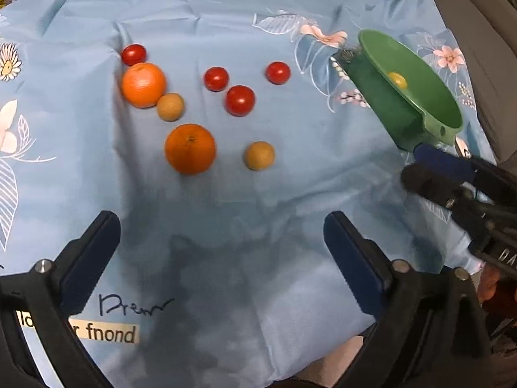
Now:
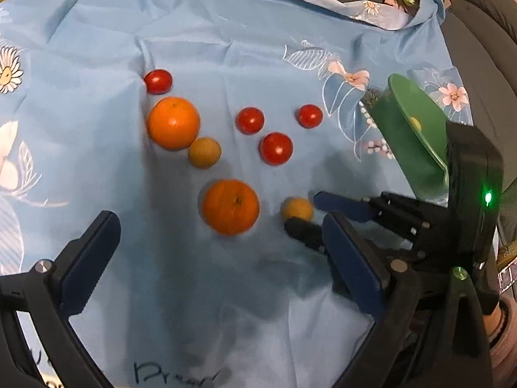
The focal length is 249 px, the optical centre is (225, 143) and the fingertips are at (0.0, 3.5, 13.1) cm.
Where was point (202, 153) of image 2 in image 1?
[166, 107]
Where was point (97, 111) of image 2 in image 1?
[79, 83]
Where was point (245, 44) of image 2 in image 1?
[215, 16]
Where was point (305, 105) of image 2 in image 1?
[272, 62]
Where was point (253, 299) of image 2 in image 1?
[207, 233]
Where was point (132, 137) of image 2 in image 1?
[108, 101]
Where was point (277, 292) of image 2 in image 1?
[234, 229]
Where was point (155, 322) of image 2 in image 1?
[118, 254]
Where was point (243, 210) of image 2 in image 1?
[196, 147]
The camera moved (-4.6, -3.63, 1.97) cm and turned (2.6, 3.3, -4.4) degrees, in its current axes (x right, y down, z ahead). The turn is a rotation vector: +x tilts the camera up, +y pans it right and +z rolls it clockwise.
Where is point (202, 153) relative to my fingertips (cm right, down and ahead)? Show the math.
Same point in image 1: (166, 107)
Lens distortion: small
Corrected for the turn = (166, 107) rotated by (-2.6, -3.3, 4.4) degrees = (154, 113)
Shift in x = 154 - 202 = -48 px
Pixels from centre = 154 - 225 = -71 px
Depth = (focal length × move right - pixels from centre × move ahead) / shift = (249 × (-4.6) - (-71) × 1.97) / (-48) = (-1145.4 - (-139.87)) / (-48) = -1005.53 / (-48) = 20.9 cm
Right of the camera = (x - centre x) × depth / focal length = (202 - 225) × 20.9 / 249 = -1.9 cm
Down from the camera = (y - centre y) × depth / focal length = (153 - 143) × 20.9 / 249 = 0.8 cm
From the fingertips = (right, down, depth) - fingertips = (-1.9, 0.8, 20.9) - (0.0, 3.5, 13.1) = (-1.9, -2.7, 7.8) cm
Would the fingertips close on that exact spot? no
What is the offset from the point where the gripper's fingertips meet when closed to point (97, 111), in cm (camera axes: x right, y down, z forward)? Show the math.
Same point in image 1: (79, 83)
Lens distortion: too large to triangulate
Depth by eye ≈ 20.1 cm
Right of the camera ≈ -11.5 cm
Down from the camera ≈ -2.9 cm
From the fingertips = (right, down, depth) - fingertips = (-11.5, -2.9, 20.1) - (0.0, 3.5, 13.1) = (-11.5, -6.4, 7.0) cm
Would the fingertips close on that exact spot? no
